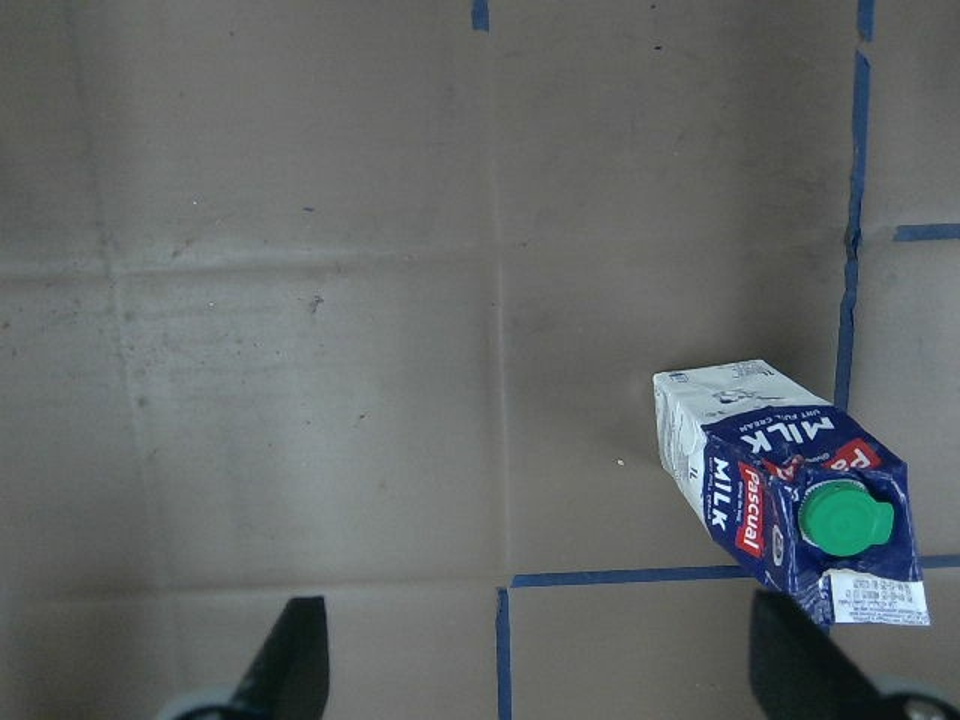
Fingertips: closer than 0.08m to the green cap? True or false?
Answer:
False.
